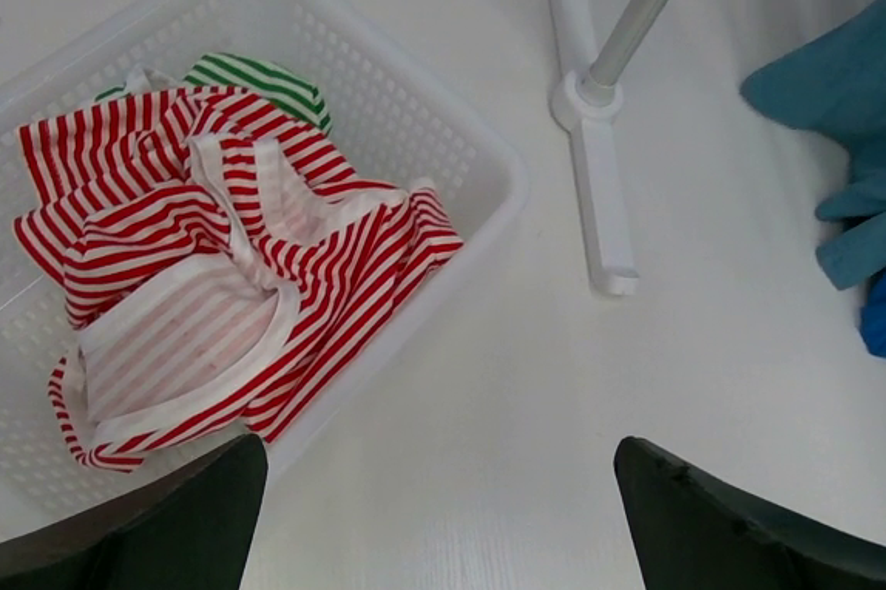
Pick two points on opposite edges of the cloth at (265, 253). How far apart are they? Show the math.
Real span ≈ 21.8 cm
Opposite edges: (66, 296), (445, 215)
Apparent span = sqrt((445 - 66)^2 + (296 - 215)^2) = 388 px
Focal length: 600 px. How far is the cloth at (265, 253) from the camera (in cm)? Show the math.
Distance = focal length * real span / apparent span = 600 * 21.8 / 388 = 33.7 cm
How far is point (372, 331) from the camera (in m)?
0.352
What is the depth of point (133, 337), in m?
0.311
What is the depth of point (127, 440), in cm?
31.4
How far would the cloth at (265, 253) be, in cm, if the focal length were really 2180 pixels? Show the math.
Distance = focal length * real span / apparent span = 2180 * 21.8 / 388 = 122.5 cm
